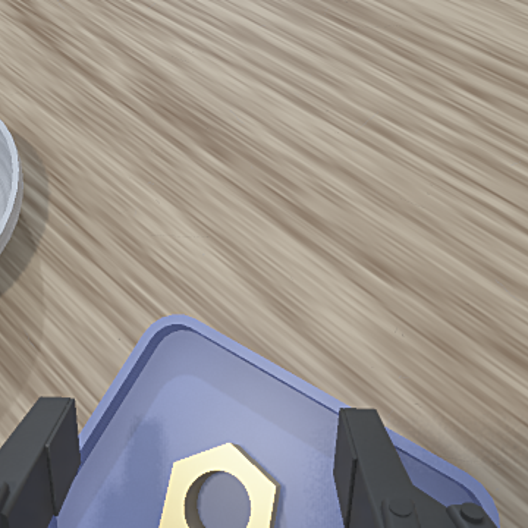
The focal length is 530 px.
Prompt: The gripper must shift which way to line up with pixel (33, 317), left or right?
Response: Left.

Prompt: how far to the nut at (192, 483) from gripper tips in each direction
Roughly is fine. Don't use digits.
Response: Left by seven millimetres, down by forty-one millimetres and forward by twenty-six millimetres.

Prompt: How far should the end effector advance along its axis to be level with the tray at (209, 409)? Roughly is fine. Don't use digits.
Response: Fifty-eight millimetres.

Prompt: How far off are the gripper fingertips from pixel (320, 395)? Roughly is fine. Don't use digits.
Response: Sixty-four millimetres.

Prompt: What's the range from the camera to pixel (33, 317)? Roughly is fine. Don't use digits.
Response: Two hundred fifty-six millimetres.

